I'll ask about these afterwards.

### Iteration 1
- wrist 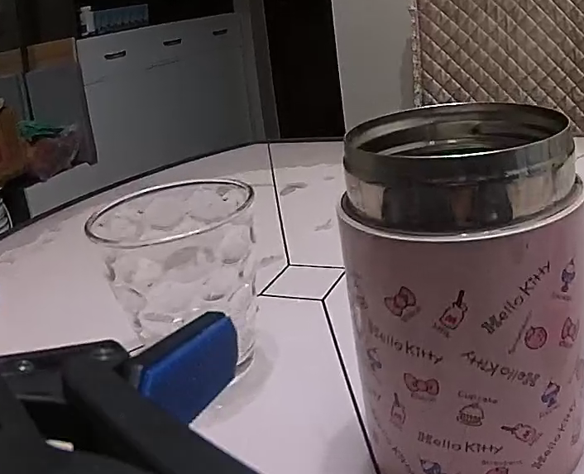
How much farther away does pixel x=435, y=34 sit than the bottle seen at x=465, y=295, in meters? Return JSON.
{"estimate_m": 1.082}
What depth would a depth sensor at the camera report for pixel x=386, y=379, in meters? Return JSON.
{"estimate_m": 0.199}
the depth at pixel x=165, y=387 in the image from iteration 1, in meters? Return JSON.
{"estimate_m": 0.109}
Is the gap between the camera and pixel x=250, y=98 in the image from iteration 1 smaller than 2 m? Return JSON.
{"estimate": false}

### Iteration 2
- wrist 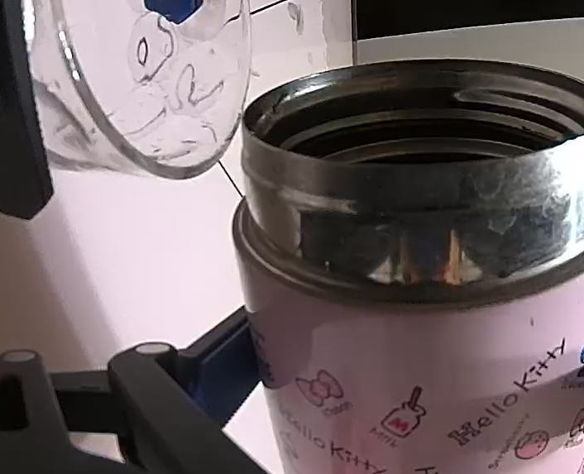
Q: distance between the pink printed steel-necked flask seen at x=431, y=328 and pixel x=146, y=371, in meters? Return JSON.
{"estimate_m": 0.044}
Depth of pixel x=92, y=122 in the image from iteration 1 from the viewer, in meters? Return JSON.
{"estimate_m": 2.368}
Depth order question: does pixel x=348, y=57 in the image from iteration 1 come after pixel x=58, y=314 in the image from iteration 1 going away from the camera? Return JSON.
{"estimate": true}

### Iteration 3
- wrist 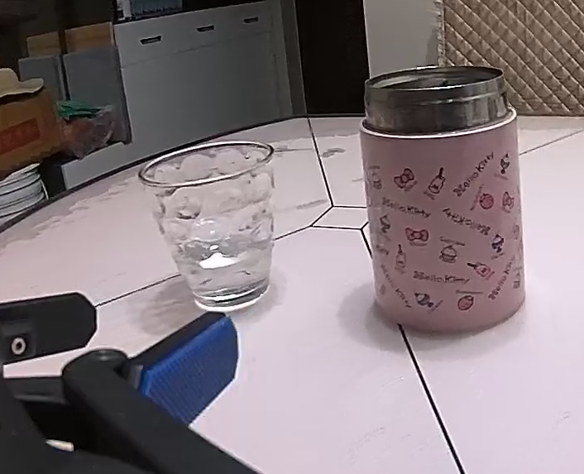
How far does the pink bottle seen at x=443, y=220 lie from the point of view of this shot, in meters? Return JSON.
{"estimate_m": 0.295}
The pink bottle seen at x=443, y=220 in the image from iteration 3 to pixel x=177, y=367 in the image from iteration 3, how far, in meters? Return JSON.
{"estimate_m": 0.210}
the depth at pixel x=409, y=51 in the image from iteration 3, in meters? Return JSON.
{"estimate_m": 1.579}

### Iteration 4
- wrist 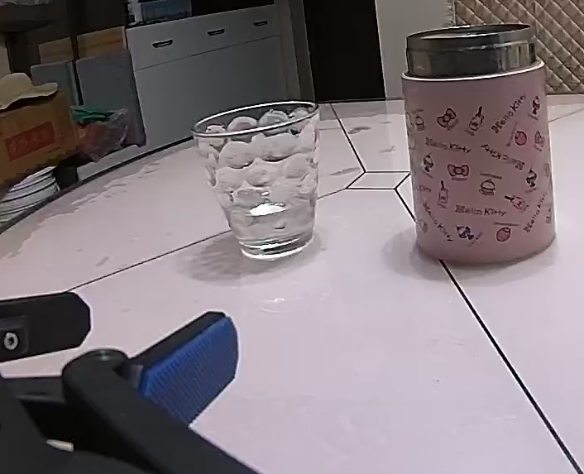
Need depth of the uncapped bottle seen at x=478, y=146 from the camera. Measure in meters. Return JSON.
{"estimate_m": 0.315}
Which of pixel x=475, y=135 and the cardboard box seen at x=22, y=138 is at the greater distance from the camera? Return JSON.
{"estimate": "cardboard box seen at x=22, y=138"}
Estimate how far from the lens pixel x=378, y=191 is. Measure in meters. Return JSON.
{"estimate_m": 0.496}
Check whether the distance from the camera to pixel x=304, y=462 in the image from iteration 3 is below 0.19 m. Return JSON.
{"estimate": false}
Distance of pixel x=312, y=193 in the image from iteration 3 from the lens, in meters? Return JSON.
{"estimate_m": 0.570}
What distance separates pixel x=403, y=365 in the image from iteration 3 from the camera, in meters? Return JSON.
{"estimate_m": 0.302}
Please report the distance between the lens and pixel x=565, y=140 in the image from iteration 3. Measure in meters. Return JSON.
{"estimate_m": 0.618}
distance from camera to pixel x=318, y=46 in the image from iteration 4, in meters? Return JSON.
{"estimate_m": 3.418}
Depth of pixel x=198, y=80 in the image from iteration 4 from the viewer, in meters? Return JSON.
{"estimate_m": 2.798}
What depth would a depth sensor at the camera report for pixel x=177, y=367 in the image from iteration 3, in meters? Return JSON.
{"estimate_m": 0.112}
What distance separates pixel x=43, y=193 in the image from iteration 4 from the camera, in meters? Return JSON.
{"estimate_m": 2.201}
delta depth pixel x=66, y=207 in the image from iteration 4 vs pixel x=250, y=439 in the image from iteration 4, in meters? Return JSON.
{"estimate_m": 0.368}
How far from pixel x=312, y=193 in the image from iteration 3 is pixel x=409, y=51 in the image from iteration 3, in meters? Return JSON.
{"estimate_m": 1.147}
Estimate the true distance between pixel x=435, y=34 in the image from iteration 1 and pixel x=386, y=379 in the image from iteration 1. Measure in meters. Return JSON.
{"estimate_m": 1.190}
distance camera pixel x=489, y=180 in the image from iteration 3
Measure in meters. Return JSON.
{"estimate_m": 0.290}
